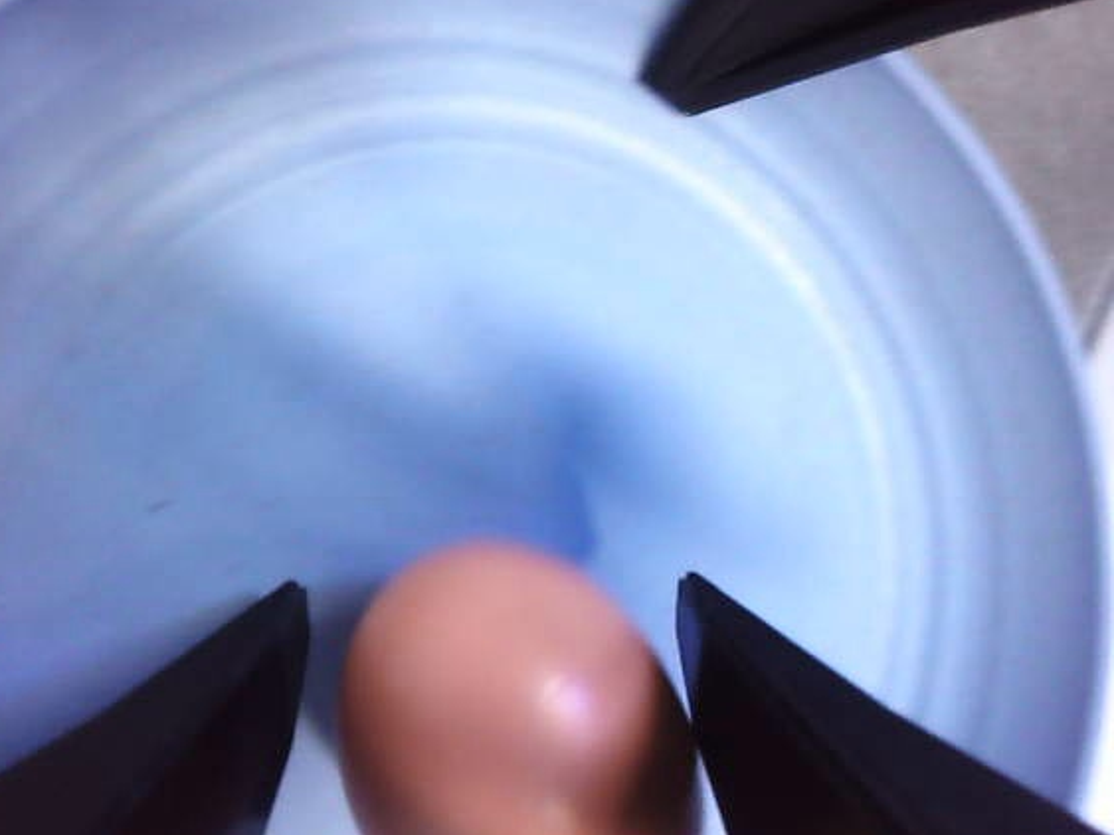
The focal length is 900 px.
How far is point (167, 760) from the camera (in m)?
0.08
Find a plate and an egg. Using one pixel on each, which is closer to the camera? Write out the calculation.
Plate: at (440, 206), depth ≈ 15.7 cm
Egg: at (501, 723), depth ≈ 9.8 cm
Comparison: 9.8 < 15.7
Closer to the camera: egg
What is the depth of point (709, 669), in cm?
10.8
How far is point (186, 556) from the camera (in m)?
0.14
